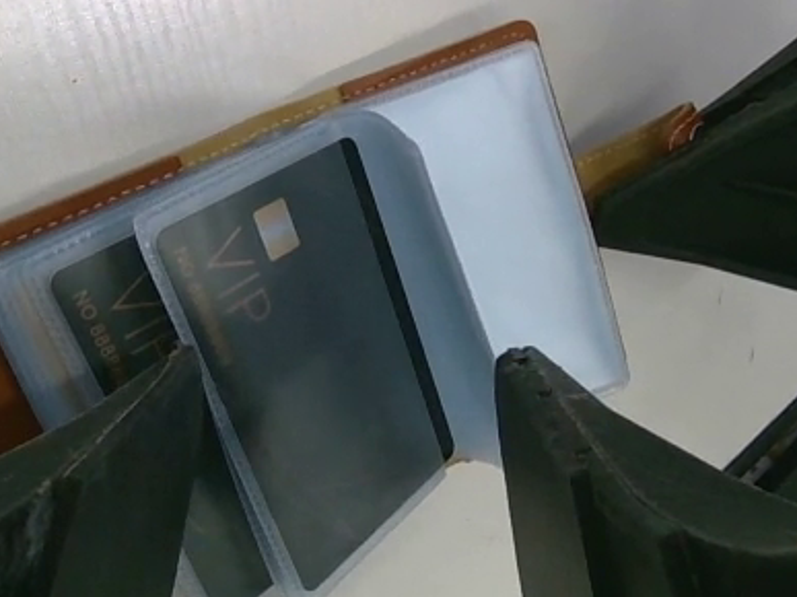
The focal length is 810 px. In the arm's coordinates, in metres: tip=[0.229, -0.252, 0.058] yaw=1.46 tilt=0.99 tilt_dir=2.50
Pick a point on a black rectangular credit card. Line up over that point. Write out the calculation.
Black rectangular credit card: pixel (320, 348)
Spot straight below the gripper: (292, 348)
Offset right in the picture ≈ 0.006 m
Offset up in the picture ≈ -0.001 m
Picture right, in the arm's axes = (cos(yaw), sin(yaw)) = (cos(1.46), sin(1.46)) = (0.111, 0.994)
Picture up, in the arm's axes = (-sin(yaw), cos(yaw)) = (-0.994, 0.111)
Move = offset right * picture right + offset up * picture up = 0.006 * (0.111, 0.994) + (-0.001) * (-0.994, 0.111) = (0.002, 0.006) m
Goal = tip + move = (0.229, -0.252) + (0.002, 0.006) = (0.231, -0.246) m
Length of the move = sqrt(0.002^2 + 0.006^2) = 0.006 m
Lined up before moving (within 0.02 m)? 0.006 < 0.02, so yes
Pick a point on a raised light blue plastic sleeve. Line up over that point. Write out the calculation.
Raised light blue plastic sleeve: pixel (526, 202)
Spot straight below the gripper: (292, 348)
Offset right in the picture ≈ 0.063 m
Offset up in the picture ≈ 0.031 m
Picture right, in the arm's axes = (cos(yaw), sin(yaw)) = (cos(1.46), sin(1.46)) = (0.111, 0.994)
Picture up, in the arm's axes = (-sin(yaw), cos(yaw)) = (-0.994, 0.111)
Move = offset right * picture right + offset up * picture up = 0.063 * (0.111, 0.994) + 0.031 * (-0.994, 0.111) = (-0.024, 0.066) m
Goal = tip + move = (0.229, -0.252) + (-0.024, 0.066) = (0.205, -0.186) m
Length of the move = sqrt((-0.024)^2 + 0.066^2) = 0.070 m
Lined up before moving (within 0.02 m)? 0.070 >= 0.02, so no
